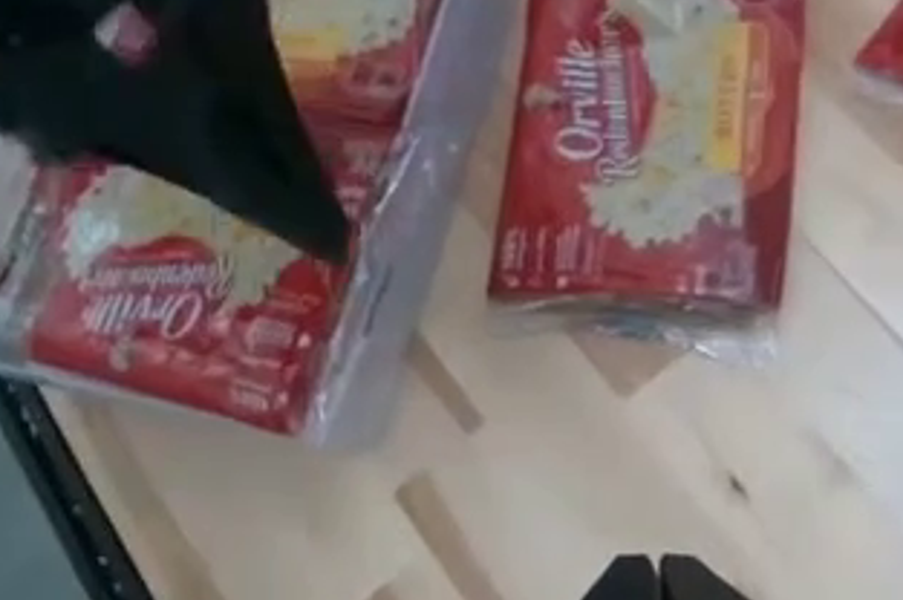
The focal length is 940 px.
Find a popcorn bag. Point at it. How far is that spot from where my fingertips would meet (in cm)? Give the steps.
Where the fingertips would meet: pixel (649, 595), depth: about 10.9 cm
Popcorn bag: pixel (650, 162), depth: about 34.9 cm
Ahead = object depth - fingertip depth = 34.9 - 10.9 = 24.0 cm
Right of the fingertips: about 2.4 cm
Down from the fingertips: about -12.1 cm
Straight-line distance = sqrt(ahead^2 + right^2 + down^2) = sqrt(24.0^2 + 2.4^2 + (-12.1)^2) = 27.0 cm
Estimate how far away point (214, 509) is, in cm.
37.7
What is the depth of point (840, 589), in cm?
31.3
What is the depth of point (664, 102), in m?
0.355
